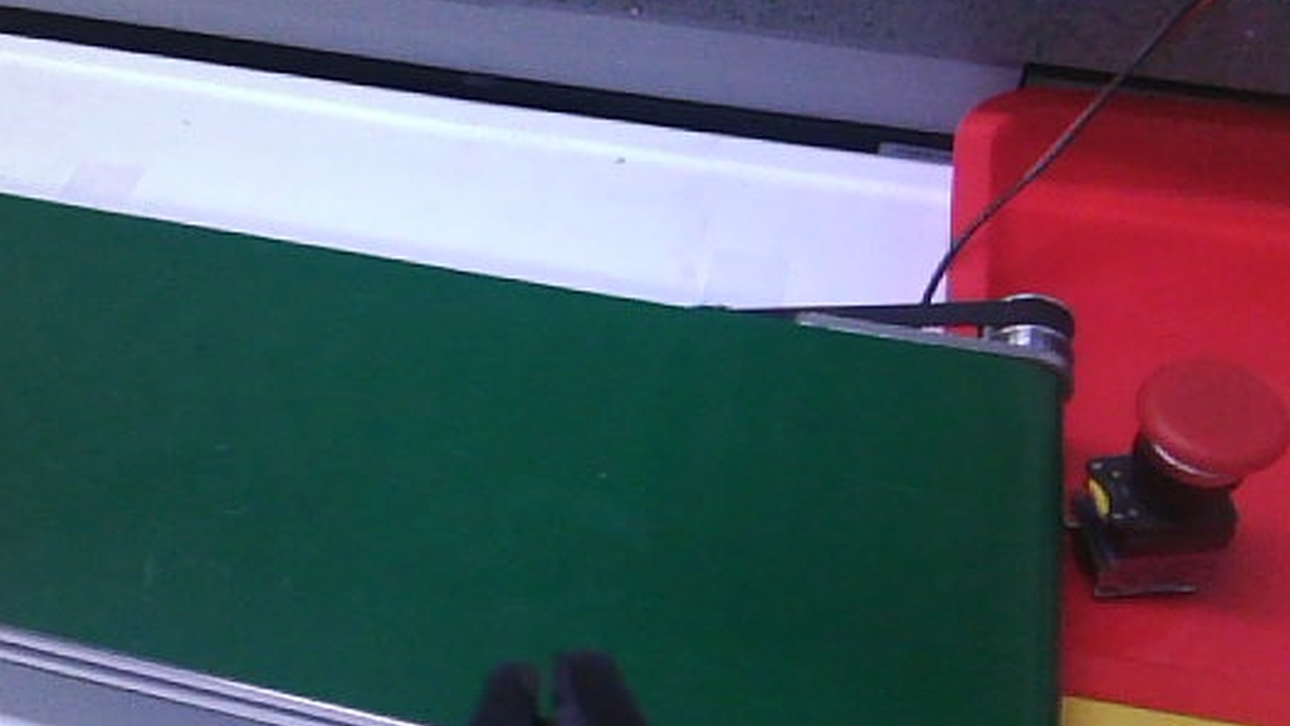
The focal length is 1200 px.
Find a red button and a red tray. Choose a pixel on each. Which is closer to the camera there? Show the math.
Red button: at (1217, 424), depth ≈ 32.4 cm
Red tray: at (1173, 228), depth ≈ 47.0 cm
Compare the depths: 32.4 < 47.0
Closer: red button
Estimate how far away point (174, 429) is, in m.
0.347
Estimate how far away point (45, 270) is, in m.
0.388
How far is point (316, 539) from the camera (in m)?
0.322
